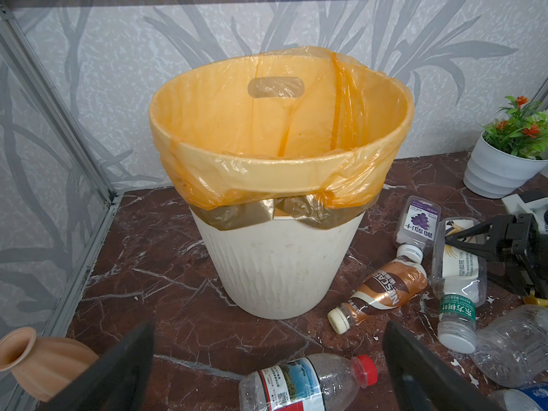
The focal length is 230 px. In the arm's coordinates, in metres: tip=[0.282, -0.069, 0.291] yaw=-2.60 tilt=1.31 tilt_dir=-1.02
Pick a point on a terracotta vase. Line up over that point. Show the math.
Terracotta vase: at (46, 361)
Going straight down, the gripper lands: below the image
Gap right in the image ≈ -0.243 m
Gap up in the image ≈ 0.047 m
Image right, in the arm's axes = (cos(yaw), sin(yaw)) = (cos(-2.60), sin(-2.60)) = (-0.857, -0.516)
Image up, in the arm's axes = (-sin(yaw), cos(yaw)) = (0.516, -0.857)
Move = gap right × image right + gap up × image up = -0.243 × (-0.857, -0.516) + 0.047 × (0.516, -0.857) = (0.233, 0.085) m
Goal = tip + move = (0.282, -0.069) + (0.233, 0.085) = (0.515, 0.016) m
Length of the move = √(0.233² + 0.085²) = 0.248 m
Lined up to begin with (within 0.02 m)? 0.248 ≥ 0.02, so no
